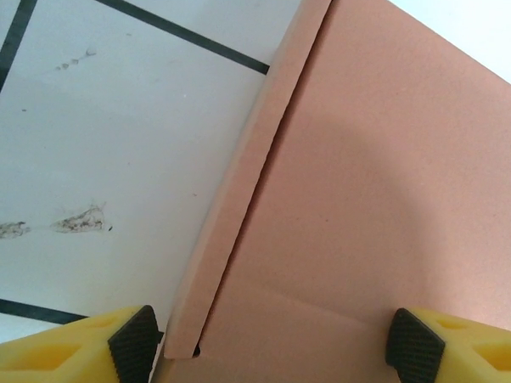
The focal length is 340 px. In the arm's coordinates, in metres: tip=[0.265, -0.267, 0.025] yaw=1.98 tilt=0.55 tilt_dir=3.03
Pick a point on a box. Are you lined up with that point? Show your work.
Box: at (382, 191)
Where the gripper would land: (275, 322)
Error right in the image ~ 0.023 m
Error up in the image ~ 0.036 m
Image right, in the arm's axes = (cos(yaw), sin(yaw)) = (cos(1.98), sin(1.98)) = (-0.398, 0.917)
Image up, in the arm's axes = (-sin(yaw), cos(yaw)) = (-0.917, -0.398)
Move = error right * image right + error up * image up = 0.023 * (-0.398, 0.917) + 0.036 * (-0.917, -0.398) = (-0.042, 0.007) m
New position = tip + move = (0.265, -0.267) + (-0.042, 0.007) = (0.223, -0.260) m
Length of the move = sqrt((-0.042)**2 + 0.007**2) = 0.043 m
Lined up (within 0.02 m)? 0.043 >= 0.02, so no
